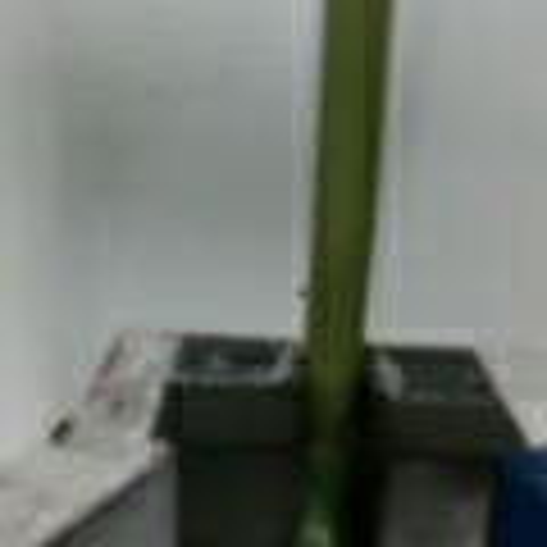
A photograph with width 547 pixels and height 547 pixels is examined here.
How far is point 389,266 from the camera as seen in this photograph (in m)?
0.215

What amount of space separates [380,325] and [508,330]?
42 millimetres

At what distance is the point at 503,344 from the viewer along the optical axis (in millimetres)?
230

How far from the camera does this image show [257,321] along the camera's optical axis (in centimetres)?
22.1

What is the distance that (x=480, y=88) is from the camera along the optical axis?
0.194 metres

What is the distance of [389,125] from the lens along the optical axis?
19.6 cm

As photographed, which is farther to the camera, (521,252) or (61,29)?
(521,252)

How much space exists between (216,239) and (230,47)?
5.4 cm

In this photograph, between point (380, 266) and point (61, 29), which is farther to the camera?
point (380, 266)

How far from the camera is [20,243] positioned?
20.4 cm

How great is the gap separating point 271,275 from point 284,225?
0.017 meters

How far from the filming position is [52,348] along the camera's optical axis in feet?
0.723

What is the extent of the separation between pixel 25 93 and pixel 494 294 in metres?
0.150

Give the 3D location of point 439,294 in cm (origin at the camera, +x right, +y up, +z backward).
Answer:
(4.6, 0.0, -22.1)

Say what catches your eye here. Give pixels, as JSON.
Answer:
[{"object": "stem", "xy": [344, 230]}]

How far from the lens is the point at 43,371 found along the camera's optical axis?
22.4cm

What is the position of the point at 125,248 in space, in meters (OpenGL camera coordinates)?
(-0.051, 0.014, -0.207)
